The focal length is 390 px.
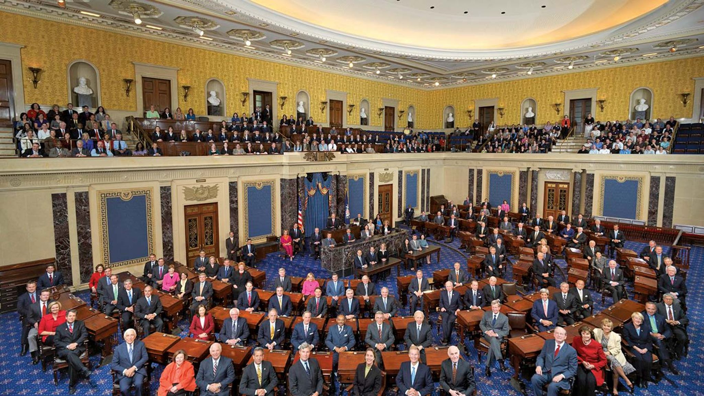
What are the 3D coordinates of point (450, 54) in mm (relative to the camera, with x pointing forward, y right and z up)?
(19578, 4908, 7169)

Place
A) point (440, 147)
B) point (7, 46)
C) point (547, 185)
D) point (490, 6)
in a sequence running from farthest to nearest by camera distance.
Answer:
point (440, 147), point (547, 185), point (490, 6), point (7, 46)

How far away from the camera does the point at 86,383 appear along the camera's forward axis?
6.75 meters

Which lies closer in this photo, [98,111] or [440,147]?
[98,111]

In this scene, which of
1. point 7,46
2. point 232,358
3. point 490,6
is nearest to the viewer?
point 232,358

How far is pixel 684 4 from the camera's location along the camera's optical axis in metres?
12.3

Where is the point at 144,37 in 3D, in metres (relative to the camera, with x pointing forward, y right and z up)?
(15.10, -7.99, 6.18)

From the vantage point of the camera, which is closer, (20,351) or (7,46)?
(20,351)

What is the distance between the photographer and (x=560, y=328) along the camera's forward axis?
19.9ft

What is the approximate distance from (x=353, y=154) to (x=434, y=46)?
747 cm

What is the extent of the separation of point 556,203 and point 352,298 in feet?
50.7

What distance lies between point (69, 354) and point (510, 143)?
68.9ft

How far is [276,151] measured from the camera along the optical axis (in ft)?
52.6

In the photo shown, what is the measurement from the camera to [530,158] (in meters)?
20.0

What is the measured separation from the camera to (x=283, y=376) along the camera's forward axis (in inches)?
248

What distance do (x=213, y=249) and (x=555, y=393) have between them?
1157cm

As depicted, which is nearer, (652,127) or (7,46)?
(7,46)

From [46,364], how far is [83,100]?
1024 centimetres

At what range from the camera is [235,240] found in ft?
45.5

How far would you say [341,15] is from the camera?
643 inches

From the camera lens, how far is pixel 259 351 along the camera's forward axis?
19.2ft

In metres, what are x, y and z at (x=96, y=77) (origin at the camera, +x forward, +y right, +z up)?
(14.21, -9.26, 4.37)

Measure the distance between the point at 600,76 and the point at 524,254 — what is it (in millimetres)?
14220
